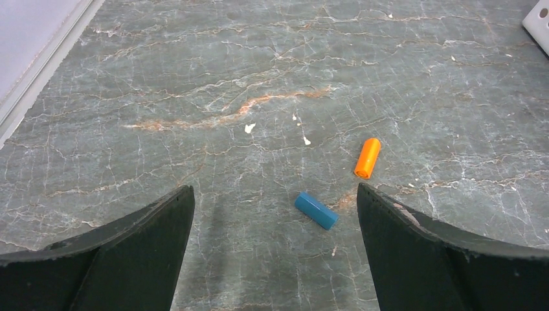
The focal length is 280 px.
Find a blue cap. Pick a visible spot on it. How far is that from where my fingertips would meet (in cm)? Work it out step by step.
Where the fingertips would meet: pixel (275, 191), depth: about 14.9 cm
Blue cap: pixel (307, 204), depth: about 19.1 cm
Ahead = object depth - fingertip depth = 19.1 - 14.9 = 4.2 cm
Right of the fingertips: about 2.2 cm
Down from the fingertips: about 1.4 cm
Distance = sqrt(ahead^2 + right^2 + down^2) = sqrt(4.2^2 + 2.2^2 + 1.4^2) = 4.9 cm
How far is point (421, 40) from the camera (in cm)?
28.3
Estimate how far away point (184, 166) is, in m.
0.210
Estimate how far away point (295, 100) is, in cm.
24.2
